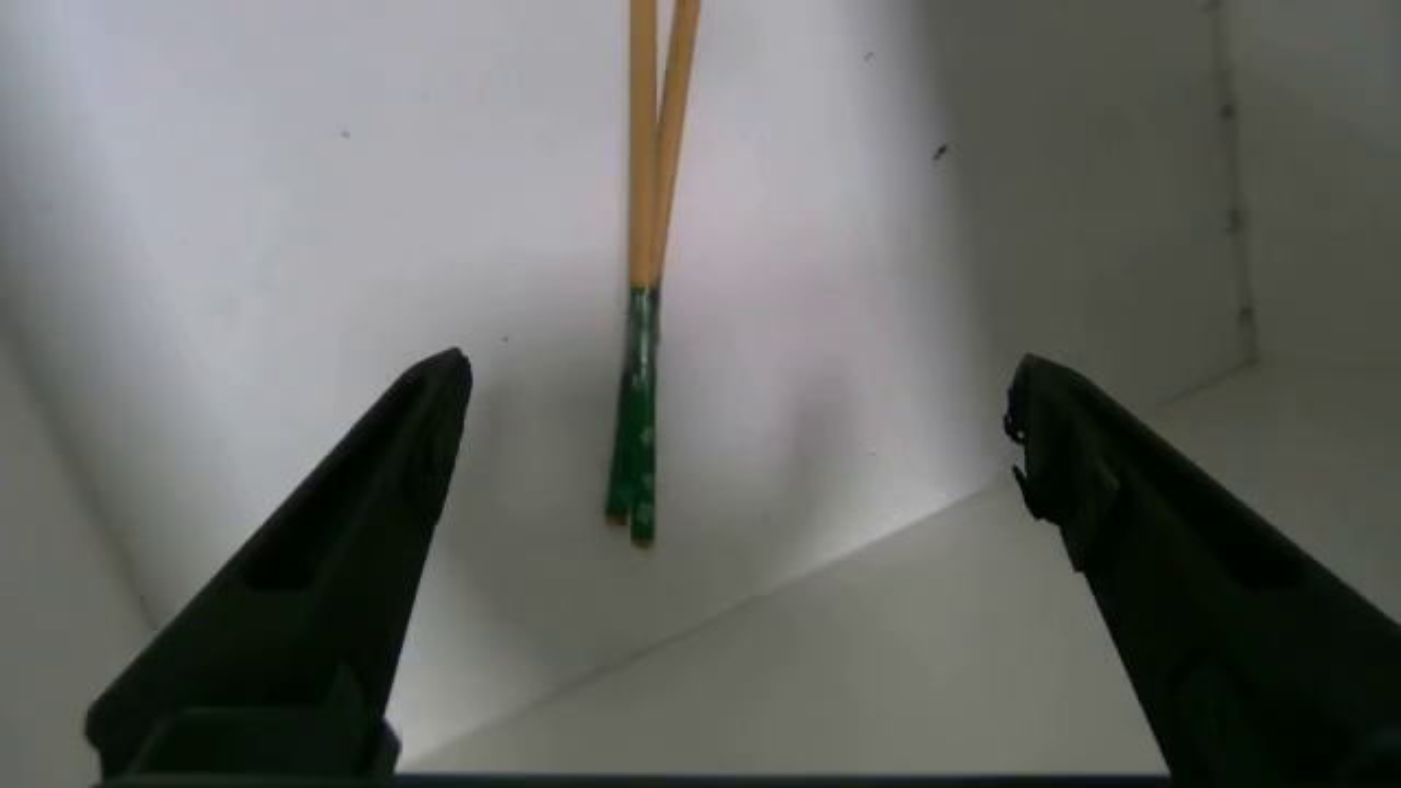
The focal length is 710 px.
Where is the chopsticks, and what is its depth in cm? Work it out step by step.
Position in the image: (649, 285)
Opposite edges: (640, 546), (660, 97)
Size in pixels = √((660 - 640)² + (546 - 97)²) = 449 px
Actual size ≈ 13.3 cm
Distance from the camera = focal length · actual size / size in pixels = 710 · 13.3 / 449 = 21.0 cm
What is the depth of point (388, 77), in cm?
18.4
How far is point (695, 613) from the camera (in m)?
0.229
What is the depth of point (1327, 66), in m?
0.244
